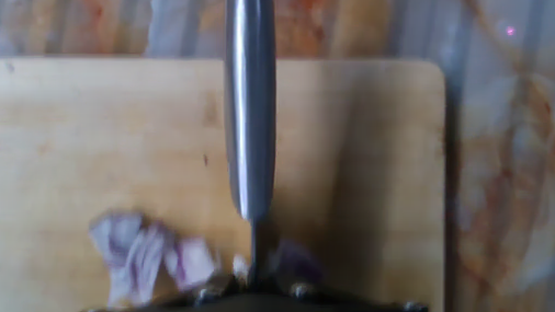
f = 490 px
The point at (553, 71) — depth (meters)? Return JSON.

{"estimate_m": 0.298}

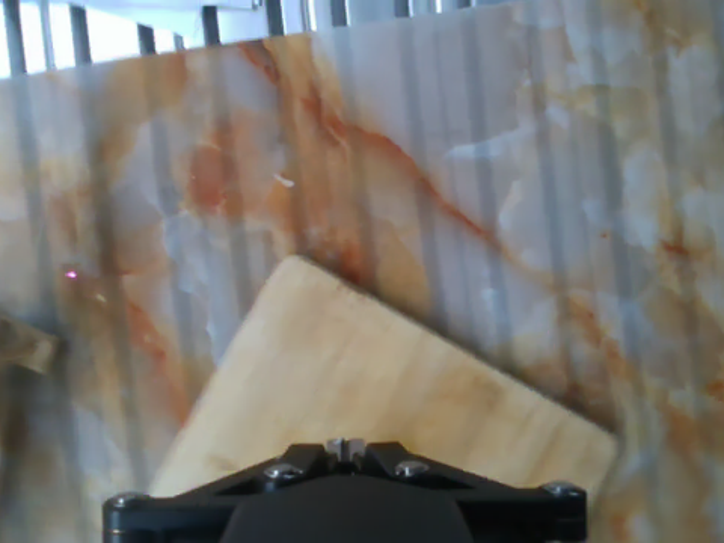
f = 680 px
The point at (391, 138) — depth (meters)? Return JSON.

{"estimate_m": 0.424}

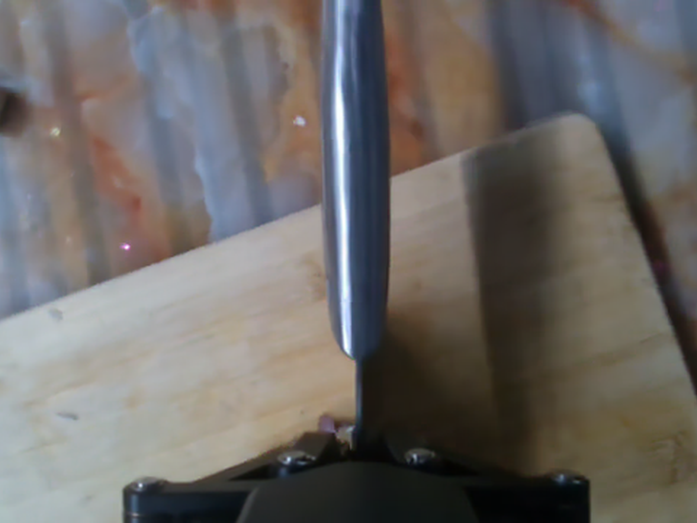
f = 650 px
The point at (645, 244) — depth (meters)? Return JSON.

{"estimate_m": 0.284}

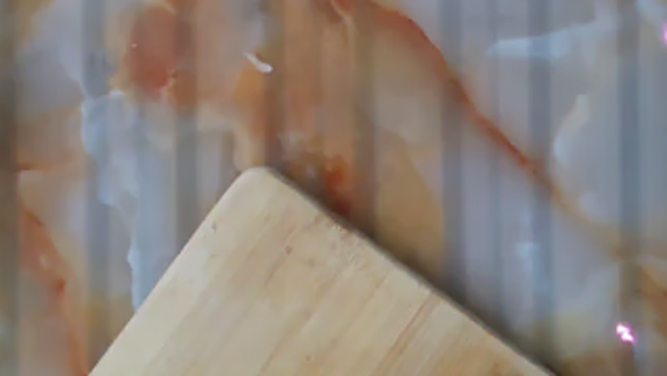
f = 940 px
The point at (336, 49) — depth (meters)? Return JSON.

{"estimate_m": 0.423}

